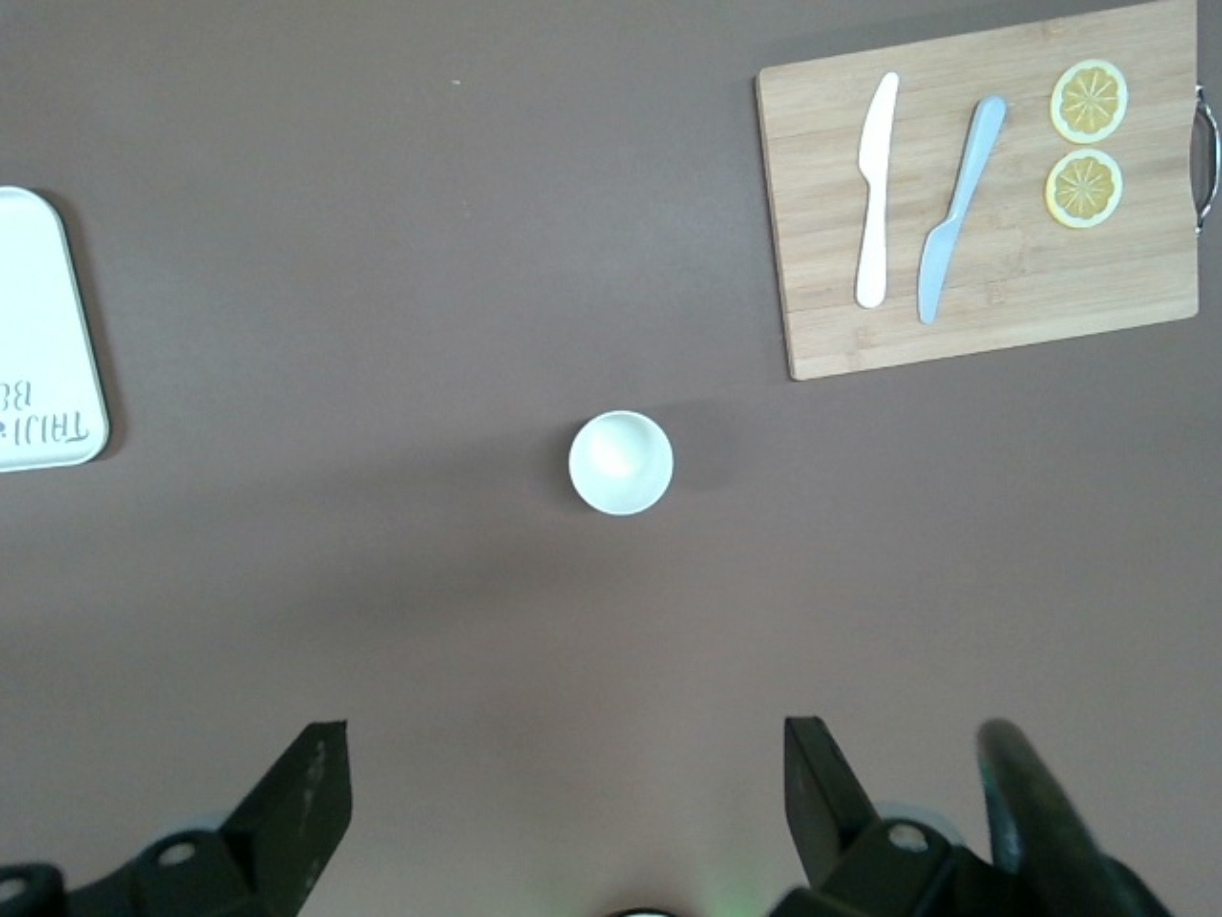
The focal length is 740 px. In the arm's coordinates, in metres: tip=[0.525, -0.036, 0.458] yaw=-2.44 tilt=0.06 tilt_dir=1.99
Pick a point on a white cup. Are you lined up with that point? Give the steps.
White cup: at (621, 459)
Going straight down, the gripper lands at: (605, 441)
Offset right in the picture ≈ 0.013 m
Offset up in the picture ≈ -0.016 m
Picture right, in the arm's axes = (cos(yaw), sin(yaw)) = (cos(-2.44), sin(-2.44)) = (-0.764, -0.645)
Picture up, in the arm's axes = (-sin(yaw), cos(yaw)) = (0.645, -0.764)
Move = offset right × picture right + offset up × picture up = 0.013 × (-0.764, -0.645) + (-0.016) × (0.645, -0.764) = (-0.020, 0.004) m
Target = tip + move = (0.525, -0.036) + (-0.020, 0.004) = (0.505, -0.032) m
Length of the move = √((-0.020)² + 0.004²) = 0.02040 m
Lined up (within 0.02 m)? 0.02040 ≥ 0.02, so no
